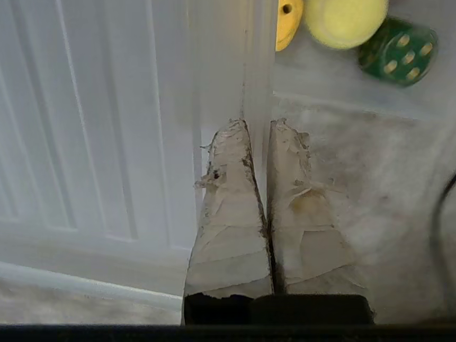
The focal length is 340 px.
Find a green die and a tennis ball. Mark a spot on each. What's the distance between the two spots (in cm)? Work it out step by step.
Green die: pixel (396, 52), depth ≈ 29.7 cm
Tennis ball: pixel (346, 5), depth ≈ 27.7 cm
Gap in the image plane ≈ 6.1 cm
Depth gap = 29.7 - 27.7 = 2.0 cm
Total distance = √(gap in the image plane² + depth gap²) = √(6.1² + 2.0²) = 6.4 cm
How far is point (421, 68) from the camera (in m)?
0.304
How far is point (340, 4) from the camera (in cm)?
27.7
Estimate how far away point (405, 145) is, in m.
0.383
